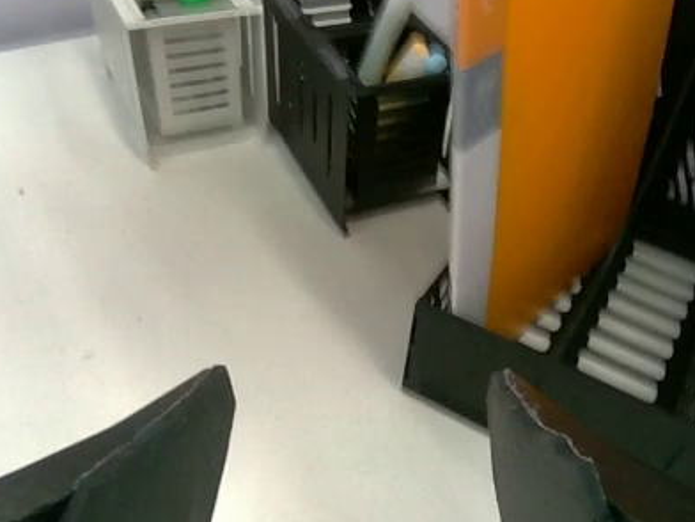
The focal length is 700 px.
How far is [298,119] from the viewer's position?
615mm

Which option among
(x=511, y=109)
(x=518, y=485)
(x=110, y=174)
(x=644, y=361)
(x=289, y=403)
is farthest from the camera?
(x=110, y=174)

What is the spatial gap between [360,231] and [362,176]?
0.050 meters

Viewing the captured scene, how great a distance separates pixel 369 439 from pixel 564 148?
220 mm

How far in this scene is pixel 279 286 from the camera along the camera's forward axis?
53.5cm

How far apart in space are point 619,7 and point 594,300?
0.211m

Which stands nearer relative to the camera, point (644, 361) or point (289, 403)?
point (289, 403)

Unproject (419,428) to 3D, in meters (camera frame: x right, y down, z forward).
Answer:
(0.047, 0.109, 0.445)

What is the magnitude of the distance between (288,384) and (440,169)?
0.241 meters

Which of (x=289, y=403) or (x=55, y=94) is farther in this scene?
(x=55, y=94)

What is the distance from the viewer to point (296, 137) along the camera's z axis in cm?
62.7

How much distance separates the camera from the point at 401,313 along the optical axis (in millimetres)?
519

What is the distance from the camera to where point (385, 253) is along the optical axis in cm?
56.7

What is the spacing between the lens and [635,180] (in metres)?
0.540

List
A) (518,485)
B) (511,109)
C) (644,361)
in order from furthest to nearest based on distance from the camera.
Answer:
(644,361)
(511,109)
(518,485)

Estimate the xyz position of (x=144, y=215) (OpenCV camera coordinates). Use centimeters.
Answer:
(-16.8, -3.6, 59.0)

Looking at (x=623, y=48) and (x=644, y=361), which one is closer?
(x=623, y=48)

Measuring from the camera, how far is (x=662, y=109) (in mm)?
513

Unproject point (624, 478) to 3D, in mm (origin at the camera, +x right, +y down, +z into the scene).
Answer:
(35, 28, 84)

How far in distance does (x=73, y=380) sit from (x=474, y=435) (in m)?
0.267

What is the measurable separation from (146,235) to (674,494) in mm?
534

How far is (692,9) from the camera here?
46.2 cm

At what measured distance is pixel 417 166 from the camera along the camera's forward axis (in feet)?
1.907
